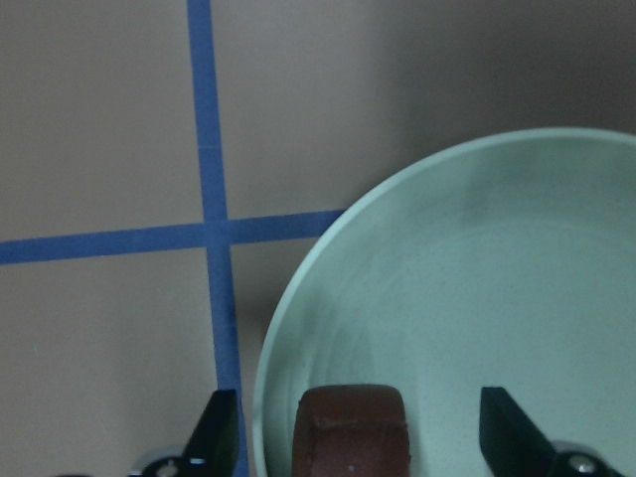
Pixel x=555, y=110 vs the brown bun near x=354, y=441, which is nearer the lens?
The brown bun near x=354, y=441
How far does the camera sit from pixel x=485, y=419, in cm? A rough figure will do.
About 14 centimeters
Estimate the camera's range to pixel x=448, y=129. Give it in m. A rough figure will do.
About 0.18 meters
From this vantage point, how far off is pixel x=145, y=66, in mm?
About 187 millimeters
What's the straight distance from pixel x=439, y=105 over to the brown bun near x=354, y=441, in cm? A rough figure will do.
About 12 centimeters
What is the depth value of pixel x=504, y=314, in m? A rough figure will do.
About 0.17 meters
